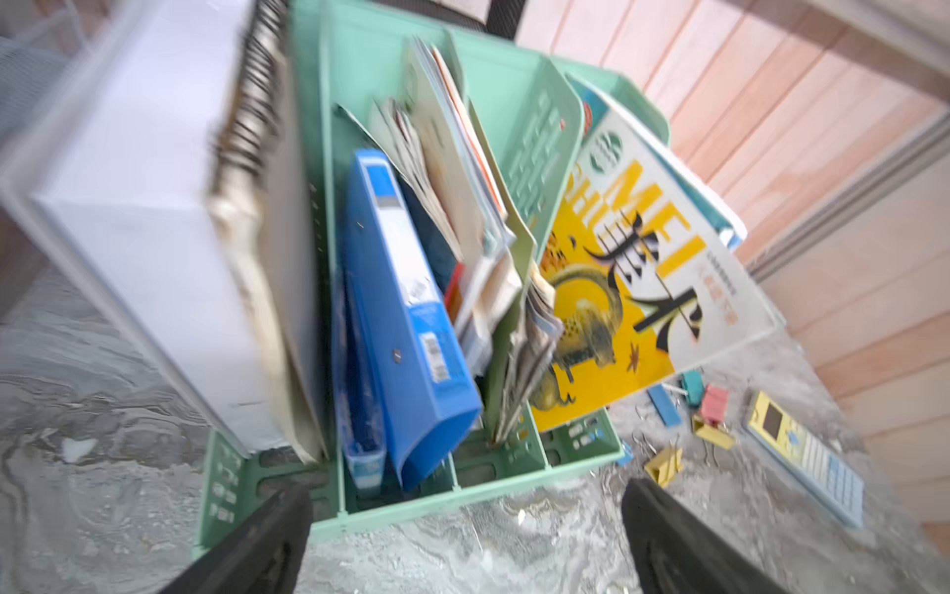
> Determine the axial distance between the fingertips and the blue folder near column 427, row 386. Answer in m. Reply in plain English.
Roughly 0.043 meters ahead of the tips.
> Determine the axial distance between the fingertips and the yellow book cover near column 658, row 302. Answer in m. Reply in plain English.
Roughly 0.159 meters ahead of the tips.
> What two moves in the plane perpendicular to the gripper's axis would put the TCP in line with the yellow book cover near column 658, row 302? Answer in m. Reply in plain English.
It's 0.143 meters right and 0.022 meters down.
